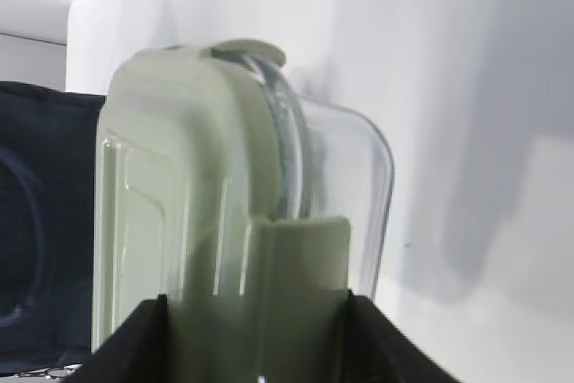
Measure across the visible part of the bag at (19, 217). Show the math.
Real size ~ 22.9 cm
Edge pixels: (19, 83), (19, 372)
Size in pixels = 372 - 83 = 289 px
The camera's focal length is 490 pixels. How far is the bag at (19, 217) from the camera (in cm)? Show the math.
Depth = focal length * real size / size in pixels = 490 * 22.9 / 289 = 38.8 cm
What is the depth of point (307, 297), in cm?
9.7
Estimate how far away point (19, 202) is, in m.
0.349
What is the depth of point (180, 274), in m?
0.103
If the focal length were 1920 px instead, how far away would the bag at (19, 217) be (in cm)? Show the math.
Depth = focal length * real size / size in pixels = 1920 * 22.9 / 289 = 152.1 cm
